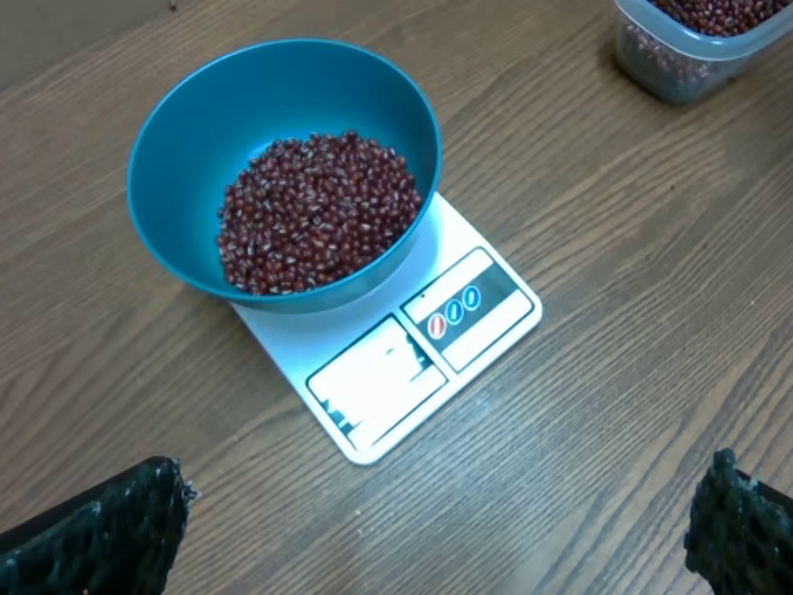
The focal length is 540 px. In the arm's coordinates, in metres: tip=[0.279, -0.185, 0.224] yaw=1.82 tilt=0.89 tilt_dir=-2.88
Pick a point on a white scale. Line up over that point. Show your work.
White scale: pixel (410, 357)
Spot straight below the gripper: (449, 527)
Offset right in the picture ~ -0.023 m
Offset up in the picture ~ 0.095 m
Picture right, in the arm's axes = (cos(yaw), sin(yaw)) = (cos(1.82), sin(1.82)) = (-0.247, 0.969)
Picture up, in the arm's axes = (-sin(yaw), cos(yaw)) = (-0.969, -0.247)
Move = offset right * picture right + offset up * picture up = -0.023 * (-0.247, 0.969) + 0.095 * (-0.969, -0.247) = (-0.086, -0.046) m
Target = tip + move = (0.279, -0.185) + (-0.086, -0.046) = (0.193, -0.231) m
Distance to move = sqrt((-0.086)**2 + (-0.046)**2) = 0.098 m
Lined up before the move (within 0.02 m)? 0.098 >= 0.02, so no
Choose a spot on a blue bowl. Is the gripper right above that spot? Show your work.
Blue bowl: pixel (187, 134)
Spot straight below the gripper: (449, 527)
Offset right in the picture ~ -0.155 m
Offset up in the picture ~ 0.210 m
Picture right, in the arm's axes = (cos(yaw), sin(yaw)) = (cos(1.82), sin(1.82)) = (-0.247, 0.969)
Picture up, in the arm's axes = (-sin(yaw), cos(yaw)) = (-0.969, -0.247)
Move = offset right * picture right + offset up * picture up = -0.155 * (-0.247, 0.969) + 0.210 * (-0.969, -0.247) = (-0.165, -0.202) m
Target = tip + move = (0.279, -0.185) + (-0.165, -0.202) = (0.114, -0.387) m
Distance to move = sqrt((-0.165)**2 + (-0.202)**2) = 0.261 m
Lined up (within 0.02 m)? 0.261 >= 0.02, so no
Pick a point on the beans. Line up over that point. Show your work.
Beans: pixel (318, 209)
Spot straight below the gripper: (449, 527)
Offset right in the picture ~ -0.079 m
Offset up in the picture ~ 0.174 m
Picture right, in the arm's axes = (cos(yaw), sin(yaw)) = (cos(1.82), sin(1.82)) = (-0.247, 0.969)
Picture up, in the arm's axes = (-sin(yaw), cos(yaw)) = (-0.969, -0.247)
Move = offset right * picture right + offset up * picture up = -0.079 * (-0.247, 0.969) + 0.174 * (-0.969, -0.247) = (-0.149, -0.120) m
Target = tip + move = (0.279, -0.185) + (-0.149, -0.120) = (0.130, -0.305) m
Distance to move = sqrt((-0.149)**2 + (-0.120)**2) = 0.191 m
Lined up before the move (within 0.02 m)? 0.191 >= 0.02, so no
